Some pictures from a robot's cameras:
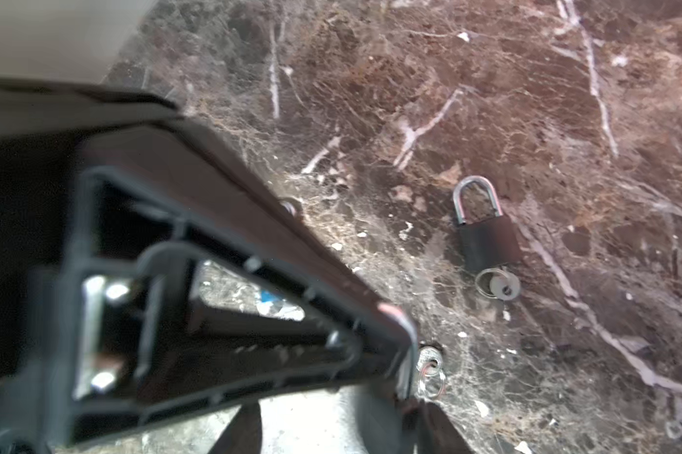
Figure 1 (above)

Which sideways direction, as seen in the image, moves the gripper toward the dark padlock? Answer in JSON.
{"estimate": "right"}

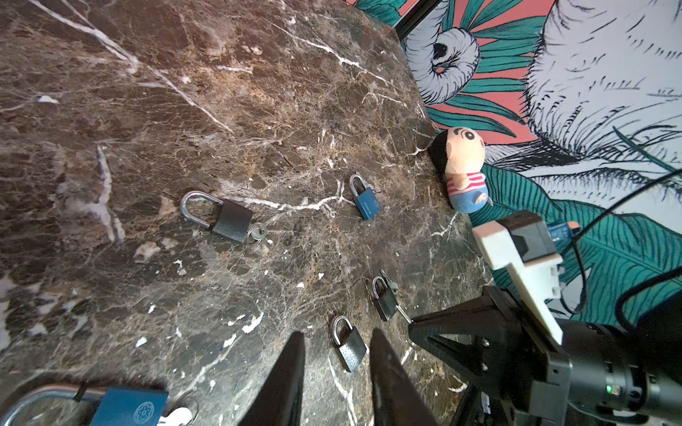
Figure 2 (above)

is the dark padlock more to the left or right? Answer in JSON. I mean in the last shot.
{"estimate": "left"}

